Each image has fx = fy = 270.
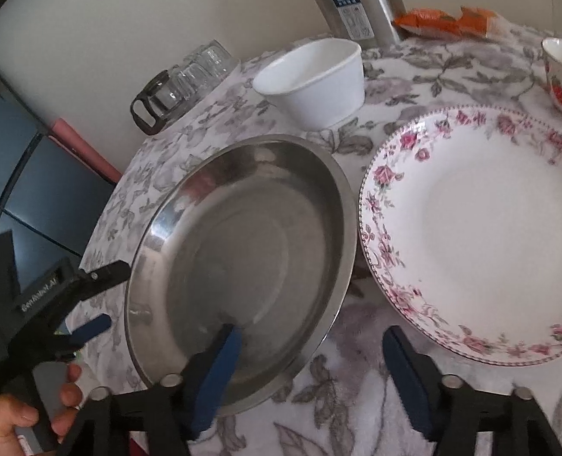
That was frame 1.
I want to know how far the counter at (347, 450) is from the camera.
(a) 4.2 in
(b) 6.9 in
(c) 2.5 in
(a) 4.2 in

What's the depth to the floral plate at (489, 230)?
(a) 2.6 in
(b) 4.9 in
(b) 4.9 in

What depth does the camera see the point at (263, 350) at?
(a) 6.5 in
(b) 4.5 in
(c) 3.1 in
(a) 6.5 in

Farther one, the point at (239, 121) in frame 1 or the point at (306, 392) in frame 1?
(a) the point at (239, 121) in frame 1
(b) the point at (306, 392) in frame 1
(a) the point at (239, 121) in frame 1

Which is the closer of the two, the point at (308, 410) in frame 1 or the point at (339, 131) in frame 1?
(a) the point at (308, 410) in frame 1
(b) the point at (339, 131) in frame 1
(a) the point at (308, 410) in frame 1

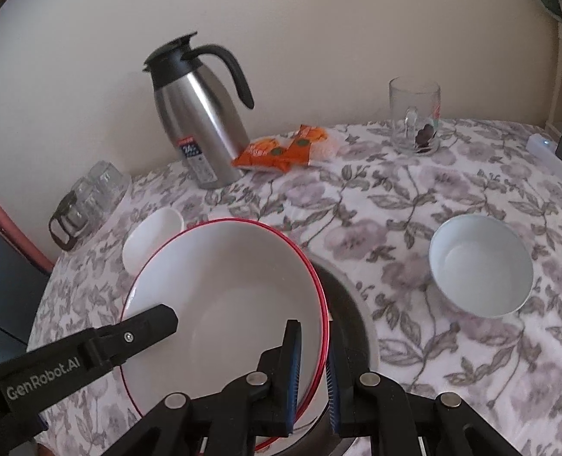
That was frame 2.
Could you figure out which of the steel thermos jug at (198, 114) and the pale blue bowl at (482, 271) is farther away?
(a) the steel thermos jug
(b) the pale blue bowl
(a) the steel thermos jug

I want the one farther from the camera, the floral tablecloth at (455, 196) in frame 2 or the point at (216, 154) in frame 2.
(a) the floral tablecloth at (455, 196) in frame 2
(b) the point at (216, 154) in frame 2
(b) the point at (216, 154) in frame 2

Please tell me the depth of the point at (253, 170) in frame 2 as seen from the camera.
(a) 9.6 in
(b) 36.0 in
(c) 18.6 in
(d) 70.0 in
(c) 18.6 in

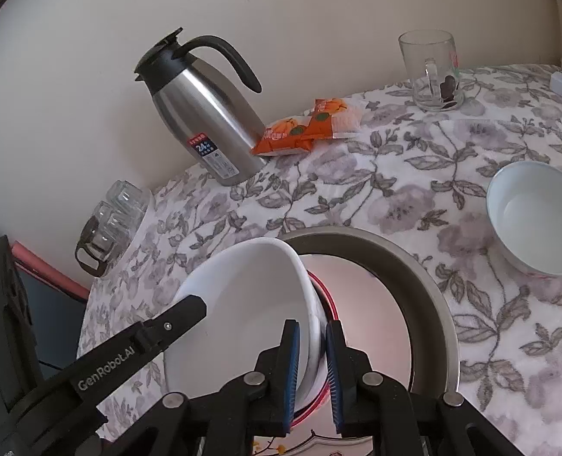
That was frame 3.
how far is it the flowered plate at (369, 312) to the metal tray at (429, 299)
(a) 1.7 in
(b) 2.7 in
(a) 1.7 in

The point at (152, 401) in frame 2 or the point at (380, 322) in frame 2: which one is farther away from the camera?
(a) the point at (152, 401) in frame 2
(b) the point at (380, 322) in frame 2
(b) the point at (380, 322) in frame 2

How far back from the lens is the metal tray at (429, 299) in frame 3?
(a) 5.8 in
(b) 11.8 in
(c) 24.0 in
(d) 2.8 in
(a) 5.8 in

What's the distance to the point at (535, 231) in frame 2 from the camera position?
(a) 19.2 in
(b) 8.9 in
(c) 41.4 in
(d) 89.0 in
(b) 8.9 in

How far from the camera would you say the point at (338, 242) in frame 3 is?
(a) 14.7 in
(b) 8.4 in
(b) 8.4 in

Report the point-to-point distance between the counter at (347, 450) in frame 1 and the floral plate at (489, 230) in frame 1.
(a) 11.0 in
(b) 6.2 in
(b) 6.2 in

